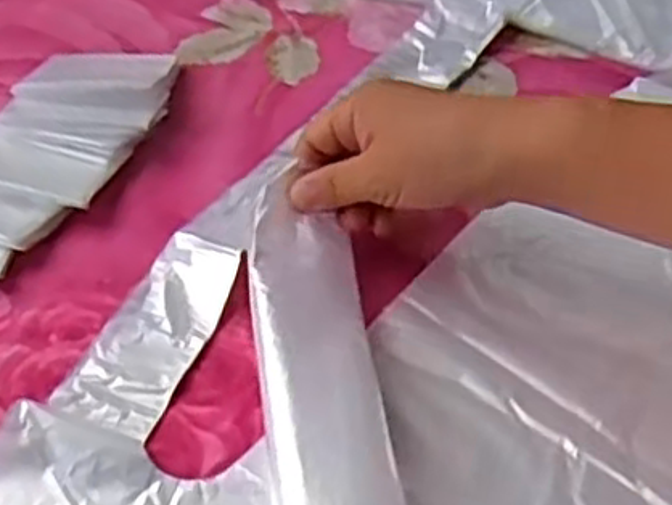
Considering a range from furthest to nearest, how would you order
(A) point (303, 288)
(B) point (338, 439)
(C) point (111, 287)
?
1. (C) point (111, 287)
2. (A) point (303, 288)
3. (B) point (338, 439)

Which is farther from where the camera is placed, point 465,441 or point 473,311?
point 473,311

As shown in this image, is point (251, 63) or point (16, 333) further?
point (251, 63)

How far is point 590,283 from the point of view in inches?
18.11

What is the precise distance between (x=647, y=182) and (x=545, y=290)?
8.8cm

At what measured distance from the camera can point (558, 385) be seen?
1.382 feet

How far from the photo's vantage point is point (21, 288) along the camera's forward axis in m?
0.47

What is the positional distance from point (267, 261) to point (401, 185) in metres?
0.07

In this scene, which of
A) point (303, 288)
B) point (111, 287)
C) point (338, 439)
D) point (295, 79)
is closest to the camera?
point (338, 439)

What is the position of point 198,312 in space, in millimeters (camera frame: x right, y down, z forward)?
(-64, 28, 451)

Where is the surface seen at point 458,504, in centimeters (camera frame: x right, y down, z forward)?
(4.8, 9.8, 38.1)

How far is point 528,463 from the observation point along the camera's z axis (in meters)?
0.39

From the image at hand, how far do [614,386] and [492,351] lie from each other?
5.3 cm

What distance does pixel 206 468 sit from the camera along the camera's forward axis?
15.55 inches

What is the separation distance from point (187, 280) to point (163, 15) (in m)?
0.25

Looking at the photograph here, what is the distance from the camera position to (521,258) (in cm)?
47.7

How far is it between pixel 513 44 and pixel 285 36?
139 millimetres

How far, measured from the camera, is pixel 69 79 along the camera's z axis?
55.1cm

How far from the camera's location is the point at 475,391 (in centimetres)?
42.0

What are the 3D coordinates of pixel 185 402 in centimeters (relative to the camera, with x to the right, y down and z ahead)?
(-6.5, 6.5, 42.0)

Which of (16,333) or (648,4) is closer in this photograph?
(16,333)

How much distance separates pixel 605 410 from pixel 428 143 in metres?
0.13

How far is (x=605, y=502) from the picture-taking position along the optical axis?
0.38m
